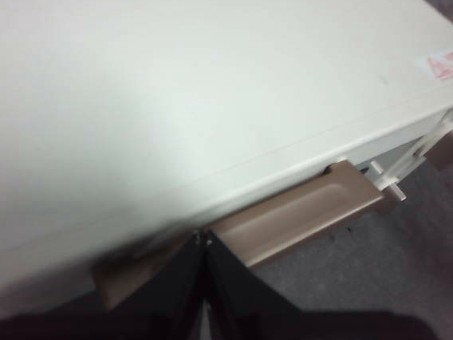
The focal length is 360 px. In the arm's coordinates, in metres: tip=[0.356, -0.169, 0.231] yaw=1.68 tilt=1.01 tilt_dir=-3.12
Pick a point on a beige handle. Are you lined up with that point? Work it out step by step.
Beige handle: pixel (293, 218)
Spot straight below the gripper: (202, 269)
Offset right in the image ≈ 0.043 m
Offset up in the image ≈ 0.031 m
Image right, in the arm's axes = (cos(yaw), sin(yaw)) = (cos(1.68), sin(1.68)) = (-0.109, 0.994)
Image up, in the arm's axes = (-sin(yaw), cos(yaw)) = (-0.994, -0.109)
Move = offset right × image right + offset up × image up = 0.043 × (-0.109, 0.994) + 0.031 × (-0.994, -0.109) = (-0.036, 0.039) m
Goal = tip + move = (0.356, -0.169) + (-0.036, 0.039) = (0.320, -0.130) m
Distance to move = √((-0.036)² + 0.039²) = 0.053 m
Lined up (within 0.02 m)? 0.053 ≥ 0.02, so no
